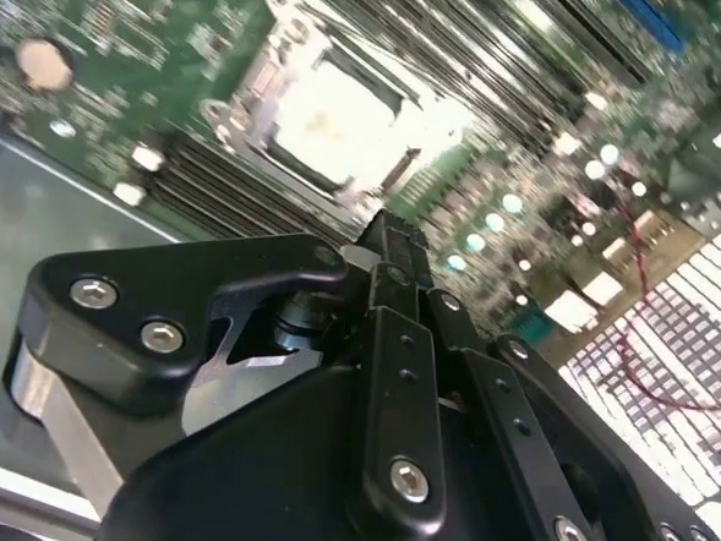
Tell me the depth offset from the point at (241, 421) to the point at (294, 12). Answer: The point at (294, 12) is farther by 12.8 cm.
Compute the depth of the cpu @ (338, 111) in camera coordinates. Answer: I'd say 21.5 cm.
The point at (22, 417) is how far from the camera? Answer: Estimated at 7.8 cm.
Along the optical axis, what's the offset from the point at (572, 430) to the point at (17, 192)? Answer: The point at (17, 192) is 10.1 cm farther back.
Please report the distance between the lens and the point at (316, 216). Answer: Looks like 24.9 cm.
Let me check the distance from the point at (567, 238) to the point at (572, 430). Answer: Best guess: 17.1 cm.
